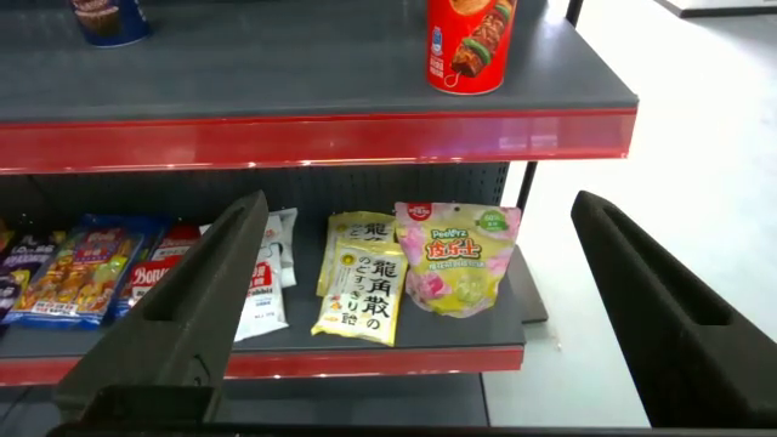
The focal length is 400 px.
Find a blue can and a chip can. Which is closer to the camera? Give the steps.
Blue can: at (112, 18), depth ≈ 40.7 cm
Chip can: at (470, 23), depth ≈ 27.9 cm
Comparison: 27.9 < 40.7
Closer: chip can
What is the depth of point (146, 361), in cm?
6.9
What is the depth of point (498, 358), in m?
0.652
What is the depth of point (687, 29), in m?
2.646
